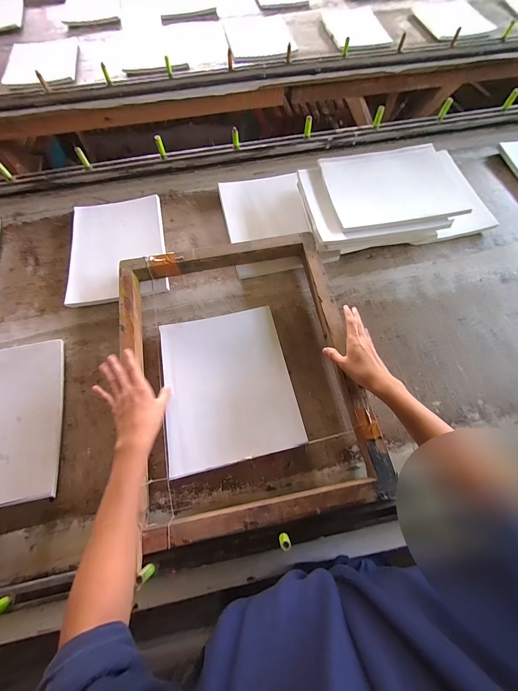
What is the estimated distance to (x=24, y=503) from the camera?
1.433 feet

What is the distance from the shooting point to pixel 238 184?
67.9 centimetres

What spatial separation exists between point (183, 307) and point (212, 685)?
515 millimetres

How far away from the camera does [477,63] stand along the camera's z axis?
0.992 metres

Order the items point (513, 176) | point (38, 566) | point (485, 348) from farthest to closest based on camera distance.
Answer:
point (513, 176) → point (485, 348) → point (38, 566)

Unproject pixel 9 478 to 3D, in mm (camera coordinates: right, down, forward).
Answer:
(-399, 213, 444)

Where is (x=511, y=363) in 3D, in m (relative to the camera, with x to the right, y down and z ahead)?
(0.480, 0.034, 0.528)

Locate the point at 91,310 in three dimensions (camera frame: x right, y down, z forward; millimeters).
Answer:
(-346, -72, 575)

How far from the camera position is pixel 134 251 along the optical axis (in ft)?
2.041

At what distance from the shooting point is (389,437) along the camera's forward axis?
48.1 centimetres

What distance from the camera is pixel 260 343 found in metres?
0.521

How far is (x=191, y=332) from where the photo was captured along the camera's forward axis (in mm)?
527

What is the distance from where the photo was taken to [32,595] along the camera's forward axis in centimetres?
39.2

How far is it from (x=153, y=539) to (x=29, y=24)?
1795mm

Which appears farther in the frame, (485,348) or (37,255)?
(37,255)

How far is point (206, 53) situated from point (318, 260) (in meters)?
1.070

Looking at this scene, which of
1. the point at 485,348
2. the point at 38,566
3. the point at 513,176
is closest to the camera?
the point at 38,566

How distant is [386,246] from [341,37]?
95.8cm

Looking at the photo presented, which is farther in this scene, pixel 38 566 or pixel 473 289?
pixel 473 289

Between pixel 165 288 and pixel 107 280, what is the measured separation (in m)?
0.128

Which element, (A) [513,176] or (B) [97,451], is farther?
(A) [513,176]

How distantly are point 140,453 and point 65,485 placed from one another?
7.25 inches

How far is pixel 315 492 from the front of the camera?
41.0 cm
